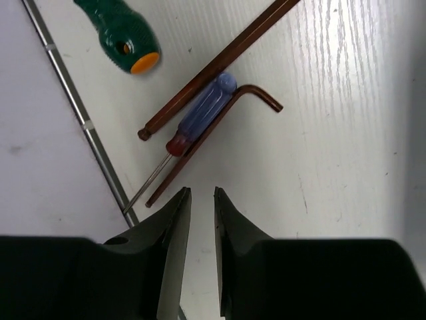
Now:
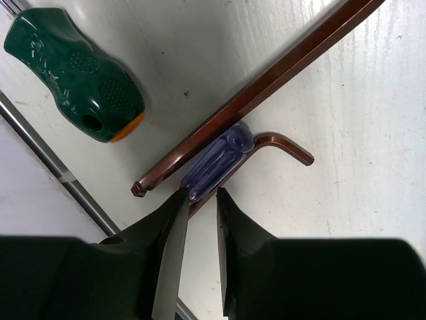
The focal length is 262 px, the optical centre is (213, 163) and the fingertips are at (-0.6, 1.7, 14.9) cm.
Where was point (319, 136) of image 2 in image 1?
[286, 88]
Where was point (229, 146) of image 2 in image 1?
[216, 85]
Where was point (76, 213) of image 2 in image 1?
[88, 159]
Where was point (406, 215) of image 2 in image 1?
[363, 170]
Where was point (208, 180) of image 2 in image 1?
[200, 121]
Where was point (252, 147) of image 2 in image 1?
[234, 88]
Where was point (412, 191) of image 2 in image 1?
[364, 143]
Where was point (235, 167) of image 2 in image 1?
[221, 108]
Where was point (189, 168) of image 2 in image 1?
[186, 111]
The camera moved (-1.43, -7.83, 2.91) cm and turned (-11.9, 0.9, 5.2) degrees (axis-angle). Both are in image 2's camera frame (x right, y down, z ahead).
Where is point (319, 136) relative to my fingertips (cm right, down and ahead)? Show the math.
Same point in image 1: (286, 88)
Lens distortion: small
With the camera's turn undone = (286, 88) rotated by (11.9, -0.9, -5.2) degrees = (278, 18)
Disparity in y = 18 - 136 = -118 px
Pixels from centre = 18 - 163 = -145 px
Depth = (focal length · move down - pixels from centre · move ahead) / disparity = (262 · (-7.83) - (-145) · 2.91) / (-118) = (-2051.46 - (-421.95)) / (-118) = -1629.51 / (-118) = 13.8 cm
Right of the camera = (x - centre x) · depth / focal length = (319 - 213) · 13.8 / 262 = 5.6 cm
Down from the camera = (y - centre y) · depth / focal length = (136 - 163) · 13.8 / 262 = -1.4 cm
From the fingertips = (right, down, depth) - fingertips = (5.6, -1.4, 13.8) - (-0.6, 1.7, 14.9) = (6.2, -3.1, -1.1) cm
Between the fingers? no
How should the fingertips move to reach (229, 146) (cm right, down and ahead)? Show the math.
Same point in image 1: (216, 85)
Lens distortion: small
With the camera's turn undone = (216, 85) rotated by (11.9, -0.9, -5.2) degrees = (202, 21)
Disparity in y = 21 - 146 = -125 px
Pixels from centre = 21 - 163 = -142 px
Depth = (focal length · move down - pixels from centre · move ahead) / disparity = (262 · (-7.83) - (-142) · 2.91) / (-125) = (-2051.46 - (-413.22)) / (-125) = -1638.24 / (-125) = 13.1 cm
Right of the camera = (x - centre x) · depth / focal length = (229 - 213) · 13.1 / 262 = 0.8 cm
Down from the camera = (y - centre y) · depth / focal length = (146 - 163) · 13.1 / 262 = -0.8 cm
From the fingertips = (right, down, depth) - fingertips = (0.8, -0.8, 13.1) - (-0.6, 1.7, 14.9) = (1.4, -2.5, -1.8) cm
Between the fingers? no
